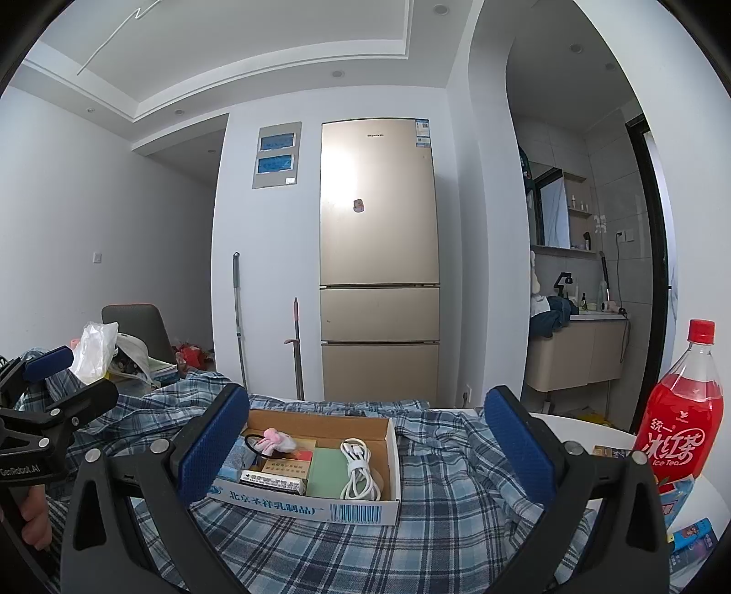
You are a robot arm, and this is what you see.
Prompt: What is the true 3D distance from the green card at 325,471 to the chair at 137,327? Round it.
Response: about 3 feet

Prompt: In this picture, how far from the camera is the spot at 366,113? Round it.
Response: about 5 feet

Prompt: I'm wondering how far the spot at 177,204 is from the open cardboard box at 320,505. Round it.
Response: about 12 feet

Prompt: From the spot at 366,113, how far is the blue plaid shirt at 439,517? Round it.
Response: about 7 feet

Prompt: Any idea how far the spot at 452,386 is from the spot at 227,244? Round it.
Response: about 6 feet

